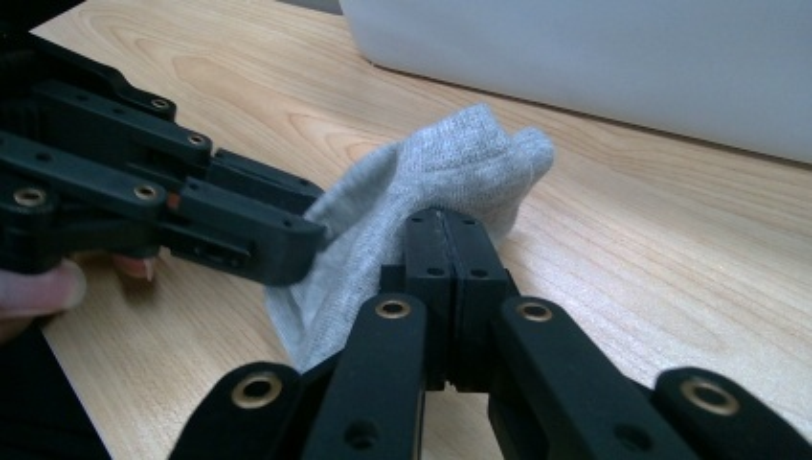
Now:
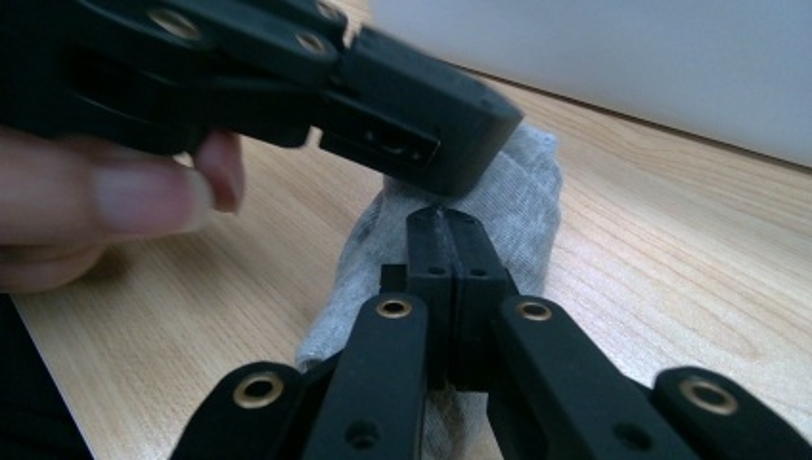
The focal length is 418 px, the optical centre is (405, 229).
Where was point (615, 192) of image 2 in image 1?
[589, 195]
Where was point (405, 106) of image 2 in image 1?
moved
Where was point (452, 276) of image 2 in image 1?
on the gripper
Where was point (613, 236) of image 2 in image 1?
[586, 239]
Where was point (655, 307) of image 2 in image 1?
[624, 306]
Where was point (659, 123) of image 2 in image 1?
[633, 124]
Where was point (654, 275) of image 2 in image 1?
[624, 274]
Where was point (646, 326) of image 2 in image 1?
[614, 326]
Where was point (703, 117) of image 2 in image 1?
[673, 116]
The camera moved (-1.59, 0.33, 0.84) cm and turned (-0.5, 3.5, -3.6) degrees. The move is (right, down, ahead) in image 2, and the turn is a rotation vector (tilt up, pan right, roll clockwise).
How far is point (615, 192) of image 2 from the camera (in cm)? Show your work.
Same point in image 1: (589, 195)
Lens distortion: small
Without the rotation = (589, 195) rotated by (0.5, -3.5, 3.6) degrees = (561, 203)
Parallax in x = 561 - 615 = -54 px
Pixels from centre = 561 - 405 = 156 px
Depth = (focal length * move right - pixels from centre * move ahead) / parallax = (418 * (-1.59) - 156 * 0.84) / (-54) = (-664.62 - 131.04) / (-54) = -795.66 / (-54) = 14.7 cm
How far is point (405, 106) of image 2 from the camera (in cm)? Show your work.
Same point in image 1: it moved, so can't triangulate
Depth ~ 8.5 cm
